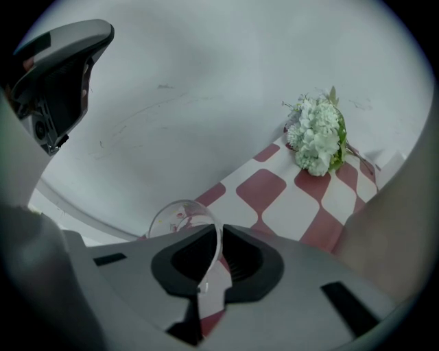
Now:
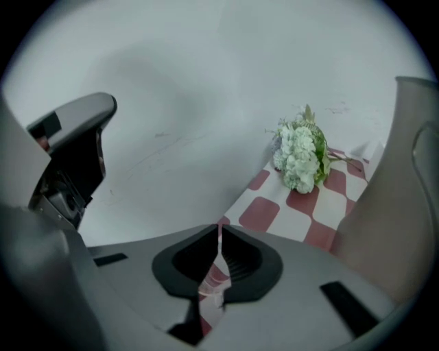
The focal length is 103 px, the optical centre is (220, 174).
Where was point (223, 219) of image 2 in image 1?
[218, 185]
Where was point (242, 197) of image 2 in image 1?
[244, 166]
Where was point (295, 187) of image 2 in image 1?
[307, 166]
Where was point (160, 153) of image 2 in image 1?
[160, 106]
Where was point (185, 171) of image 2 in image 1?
[185, 131]
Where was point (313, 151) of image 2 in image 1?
[336, 129]
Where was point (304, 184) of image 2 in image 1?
[319, 163]
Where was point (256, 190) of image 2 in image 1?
[261, 161]
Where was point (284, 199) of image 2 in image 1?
[292, 177]
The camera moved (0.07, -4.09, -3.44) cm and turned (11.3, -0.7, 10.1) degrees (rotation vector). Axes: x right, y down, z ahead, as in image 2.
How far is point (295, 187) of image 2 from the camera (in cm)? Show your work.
In image 1: (307, 166)
Lens distortion: too large to triangulate
Estimated depth ≈ 20.4 cm
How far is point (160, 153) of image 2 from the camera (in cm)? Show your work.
In image 1: (160, 106)
Lens distortion: too large to triangulate
Estimated depth ≈ 30.7 cm
